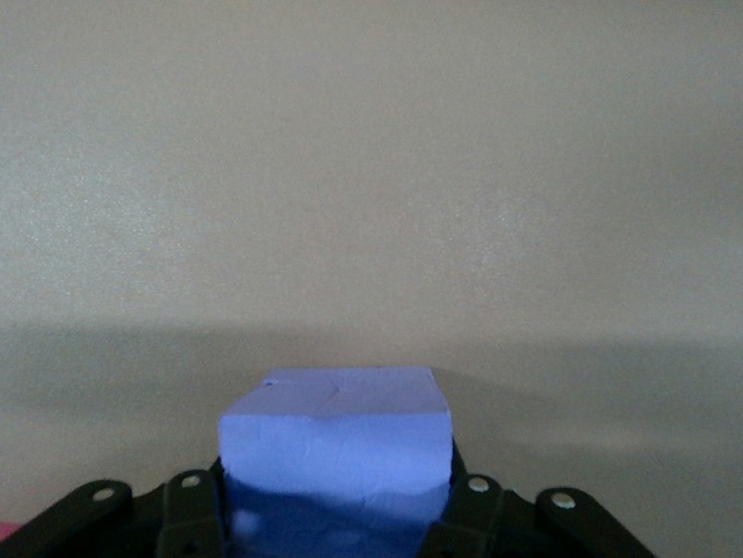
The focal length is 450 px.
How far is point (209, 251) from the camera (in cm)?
17.0
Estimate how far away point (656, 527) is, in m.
0.172
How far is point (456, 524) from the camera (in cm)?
9.2
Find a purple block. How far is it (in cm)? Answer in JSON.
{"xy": [337, 453], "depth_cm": 11.2}
